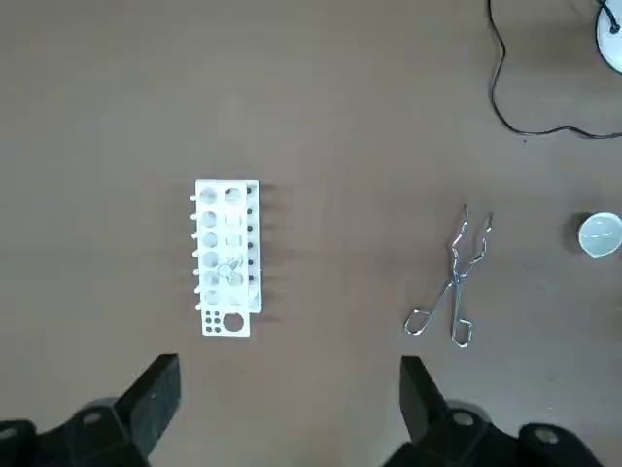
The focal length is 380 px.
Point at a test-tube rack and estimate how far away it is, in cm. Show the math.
Position in the image: (228, 257)
Edge pixels: (224, 180), (229, 336)
Size in pixels = √((229 - 224)² + (336 - 180)²) = 156 px
Actual size ≈ 22.5 cm
Distance = focal length × actual size / size in pixels = 380 × 22.5 / 156 = 54.8 cm
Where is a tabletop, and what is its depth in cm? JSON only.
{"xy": [96, 97], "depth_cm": 58.7}
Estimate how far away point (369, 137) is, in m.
0.577
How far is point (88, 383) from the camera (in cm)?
68.9
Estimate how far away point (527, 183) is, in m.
0.576
